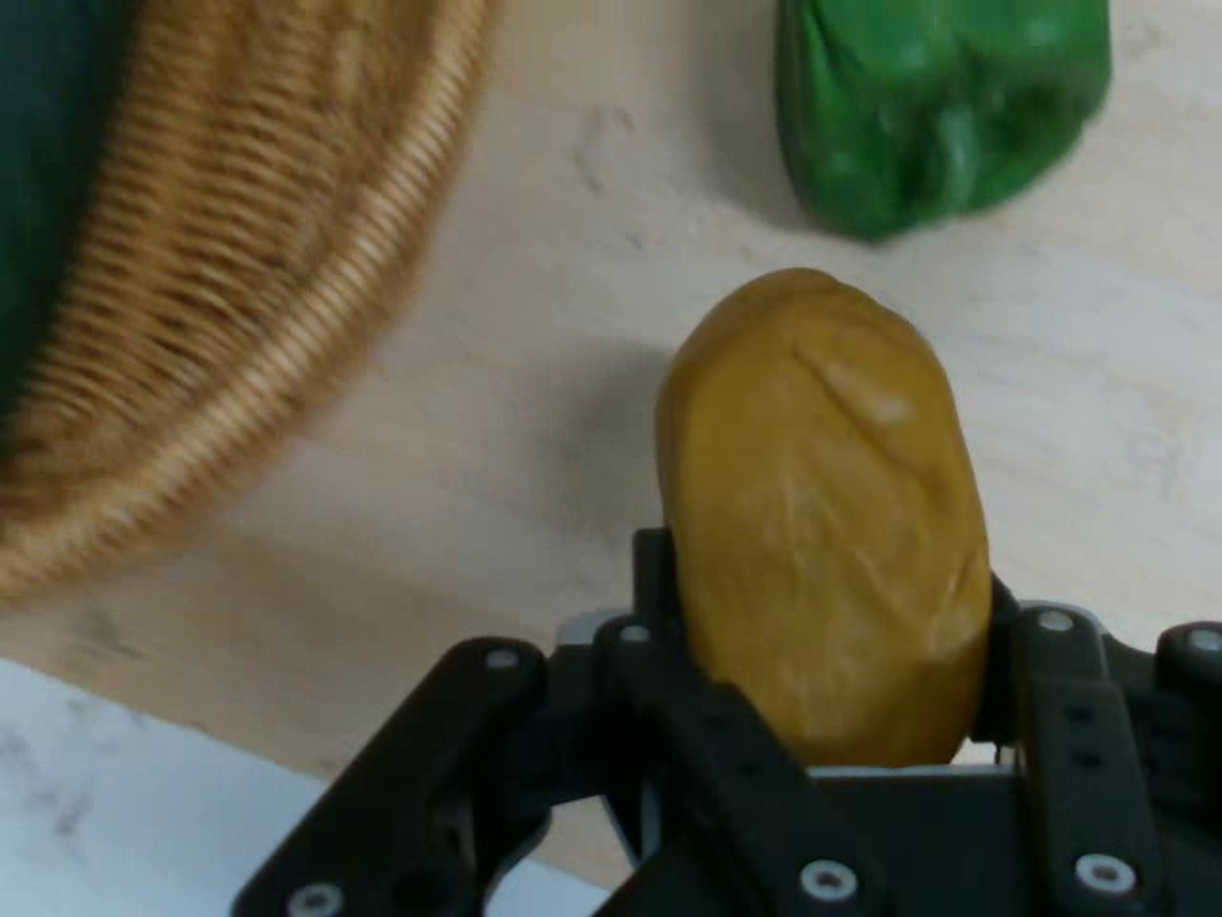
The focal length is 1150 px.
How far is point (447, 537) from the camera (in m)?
0.252
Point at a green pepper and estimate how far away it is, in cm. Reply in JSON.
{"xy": [944, 96], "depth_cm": 23.3}
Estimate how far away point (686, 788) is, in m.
0.109
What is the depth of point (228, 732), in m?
0.244
